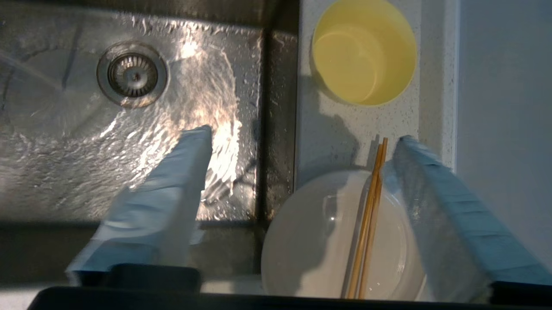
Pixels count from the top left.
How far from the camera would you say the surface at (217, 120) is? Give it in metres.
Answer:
0.530
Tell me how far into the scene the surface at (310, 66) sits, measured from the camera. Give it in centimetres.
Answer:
33.6
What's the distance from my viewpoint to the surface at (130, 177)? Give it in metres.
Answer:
0.492
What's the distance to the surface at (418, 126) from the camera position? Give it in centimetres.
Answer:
36.6
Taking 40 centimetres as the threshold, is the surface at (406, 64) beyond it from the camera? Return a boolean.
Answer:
false
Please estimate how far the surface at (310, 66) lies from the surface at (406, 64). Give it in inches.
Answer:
4.8
